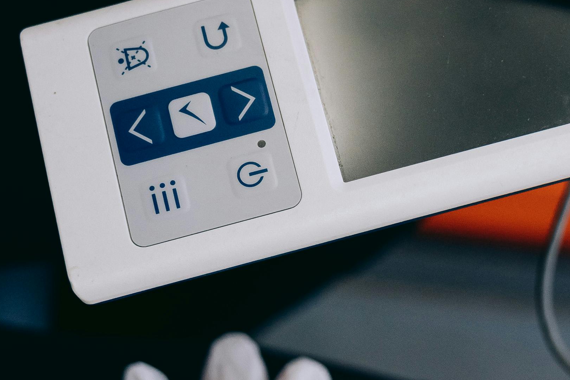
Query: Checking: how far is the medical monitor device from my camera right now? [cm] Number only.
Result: 21.7
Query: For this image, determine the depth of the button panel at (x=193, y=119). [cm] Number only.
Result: 22.1
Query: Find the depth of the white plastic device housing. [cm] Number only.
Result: 21.6
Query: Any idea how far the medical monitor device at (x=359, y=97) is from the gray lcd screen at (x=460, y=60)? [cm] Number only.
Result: 2.4
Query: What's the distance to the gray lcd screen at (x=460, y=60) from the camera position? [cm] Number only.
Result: 21.6
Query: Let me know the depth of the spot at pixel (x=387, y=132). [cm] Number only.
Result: 21.5
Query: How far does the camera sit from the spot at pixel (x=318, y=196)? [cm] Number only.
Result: 21.3
